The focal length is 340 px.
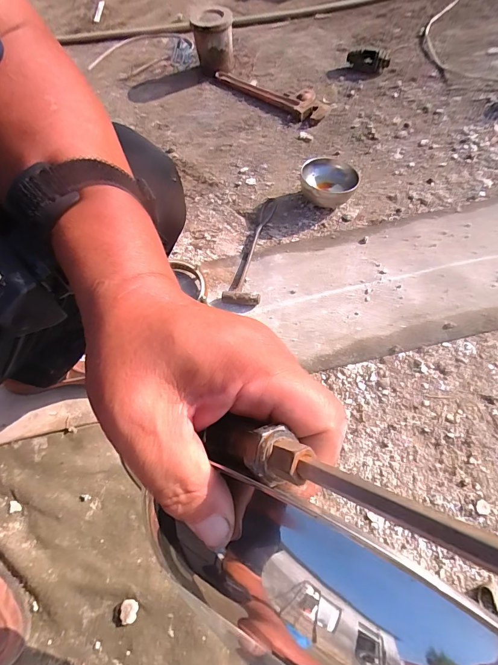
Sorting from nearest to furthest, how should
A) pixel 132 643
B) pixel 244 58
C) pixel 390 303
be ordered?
pixel 132 643 → pixel 390 303 → pixel 244 58

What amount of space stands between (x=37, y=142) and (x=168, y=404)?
175 mm

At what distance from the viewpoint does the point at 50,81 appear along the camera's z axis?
0.676ft

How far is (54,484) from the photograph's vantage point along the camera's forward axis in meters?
0.524

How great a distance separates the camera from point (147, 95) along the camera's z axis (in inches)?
44.90

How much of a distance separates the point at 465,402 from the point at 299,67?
3.710ft

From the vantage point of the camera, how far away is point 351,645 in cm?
13.8

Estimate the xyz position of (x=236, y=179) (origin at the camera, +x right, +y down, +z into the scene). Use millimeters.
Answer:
(-34, -403, 884)

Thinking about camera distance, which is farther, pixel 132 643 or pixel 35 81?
pixel 132 643

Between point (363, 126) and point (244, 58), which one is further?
point (244, 58)

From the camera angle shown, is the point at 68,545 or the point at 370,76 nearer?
the point at 68,545

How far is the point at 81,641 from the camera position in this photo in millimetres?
429

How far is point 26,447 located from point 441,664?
61.6cm

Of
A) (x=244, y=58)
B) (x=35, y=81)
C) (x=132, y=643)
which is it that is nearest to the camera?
(x=35, y=81)

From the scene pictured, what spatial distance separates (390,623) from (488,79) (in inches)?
46.10

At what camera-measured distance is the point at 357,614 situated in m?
0.139

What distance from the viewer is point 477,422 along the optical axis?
0.522 m

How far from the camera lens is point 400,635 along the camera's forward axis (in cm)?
13.7

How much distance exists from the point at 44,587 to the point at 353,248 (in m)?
0.764

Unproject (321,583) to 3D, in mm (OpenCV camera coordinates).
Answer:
(31, 108, 145)

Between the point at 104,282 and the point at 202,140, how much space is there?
990 mm

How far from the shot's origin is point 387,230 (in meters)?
0.709

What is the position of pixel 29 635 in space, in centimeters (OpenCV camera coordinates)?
(-28.3, 39.0, 43.2)
